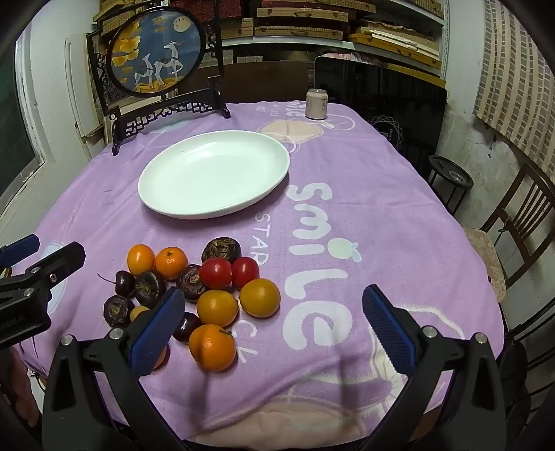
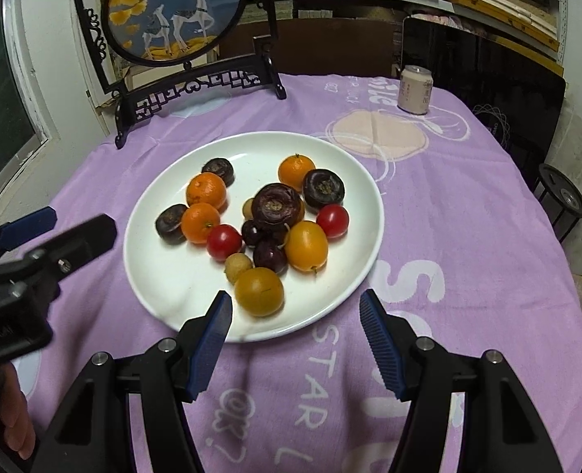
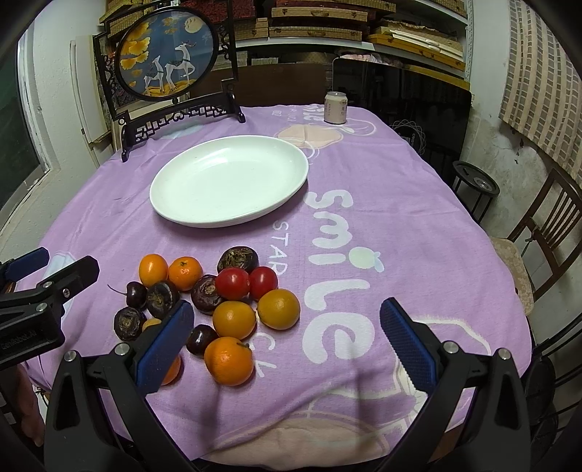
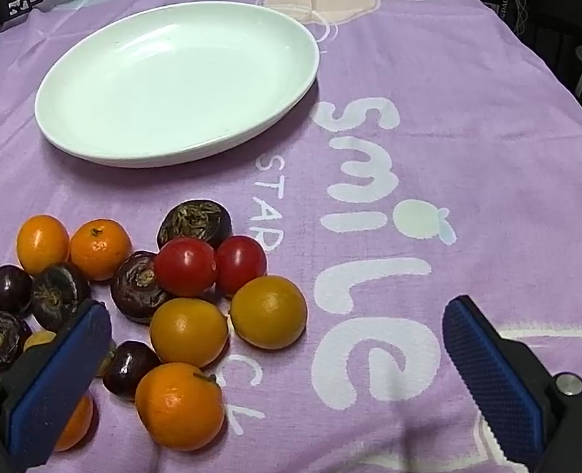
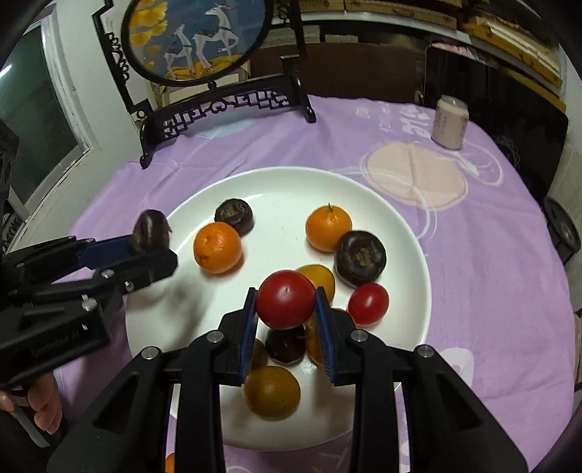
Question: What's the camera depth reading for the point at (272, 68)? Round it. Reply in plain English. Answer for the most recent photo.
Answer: Somewhere near 88 centimeters.

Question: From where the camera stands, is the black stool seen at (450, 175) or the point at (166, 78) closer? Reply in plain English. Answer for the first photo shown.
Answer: That would be the point at (166, 78).

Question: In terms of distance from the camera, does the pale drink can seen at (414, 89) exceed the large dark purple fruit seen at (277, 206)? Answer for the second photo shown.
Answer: yes

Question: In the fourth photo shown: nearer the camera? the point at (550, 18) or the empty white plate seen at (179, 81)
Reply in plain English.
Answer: Looks like the empty white plate seen at (179, 81).

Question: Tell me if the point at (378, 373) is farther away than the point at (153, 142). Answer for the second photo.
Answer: no

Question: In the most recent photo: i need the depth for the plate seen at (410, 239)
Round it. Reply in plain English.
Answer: About 16 centimeters from the camera.

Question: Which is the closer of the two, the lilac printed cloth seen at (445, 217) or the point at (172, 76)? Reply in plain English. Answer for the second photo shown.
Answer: The lilac printed cloth seen at (445, 217) sits closer.

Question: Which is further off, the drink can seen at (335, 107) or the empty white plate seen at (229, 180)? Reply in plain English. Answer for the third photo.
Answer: The drink can is further away.

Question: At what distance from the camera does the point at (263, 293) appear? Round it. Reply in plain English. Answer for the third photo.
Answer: 20 centimeters or so.

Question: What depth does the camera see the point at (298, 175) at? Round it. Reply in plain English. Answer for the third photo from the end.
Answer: The depth is 32 centimeters.

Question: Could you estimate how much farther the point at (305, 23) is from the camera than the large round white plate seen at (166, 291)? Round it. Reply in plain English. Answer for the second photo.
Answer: 62 centimeters.

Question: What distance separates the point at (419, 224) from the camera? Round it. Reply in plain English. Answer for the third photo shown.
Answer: The point at (419, 224) sits about 27 centimeters away.

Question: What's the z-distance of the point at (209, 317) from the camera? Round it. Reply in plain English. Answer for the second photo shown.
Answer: 10 centimeters from the camera.

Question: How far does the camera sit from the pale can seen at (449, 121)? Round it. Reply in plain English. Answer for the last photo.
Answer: Maybe 27 centimeters.

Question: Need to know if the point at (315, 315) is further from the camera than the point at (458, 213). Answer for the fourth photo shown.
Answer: no

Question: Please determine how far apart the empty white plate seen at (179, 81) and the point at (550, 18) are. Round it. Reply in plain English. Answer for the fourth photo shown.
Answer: Roughly 145 centimeters.

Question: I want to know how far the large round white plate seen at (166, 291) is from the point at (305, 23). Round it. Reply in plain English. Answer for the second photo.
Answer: They're about 117 centimeters apart.

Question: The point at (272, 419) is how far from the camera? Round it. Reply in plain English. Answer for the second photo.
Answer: Estimated at 14 centimeters.

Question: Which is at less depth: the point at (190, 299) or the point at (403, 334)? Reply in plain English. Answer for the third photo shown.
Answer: Going with the point at (403, 334).

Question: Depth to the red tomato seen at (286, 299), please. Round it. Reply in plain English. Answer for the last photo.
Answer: It's 10 centimeters away.

